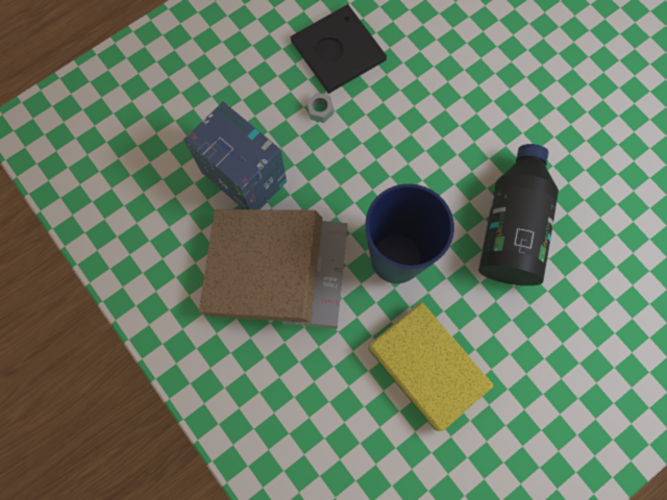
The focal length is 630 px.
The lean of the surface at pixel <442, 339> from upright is 89°.
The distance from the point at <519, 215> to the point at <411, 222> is 9.9 cm.
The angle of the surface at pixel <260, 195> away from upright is 0°.
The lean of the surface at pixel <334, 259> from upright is 90°.
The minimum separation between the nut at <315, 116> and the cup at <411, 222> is 13.7 cm.
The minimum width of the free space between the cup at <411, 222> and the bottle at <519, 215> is 4.8 cm.
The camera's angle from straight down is 15°.
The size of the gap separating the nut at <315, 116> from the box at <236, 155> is 6.8 cm.
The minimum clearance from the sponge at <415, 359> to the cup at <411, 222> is 2.4 cm.
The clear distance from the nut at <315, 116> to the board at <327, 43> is 0.8 cm.
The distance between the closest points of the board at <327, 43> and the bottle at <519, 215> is 17.3 cm.
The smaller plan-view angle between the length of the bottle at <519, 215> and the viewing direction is 14°.
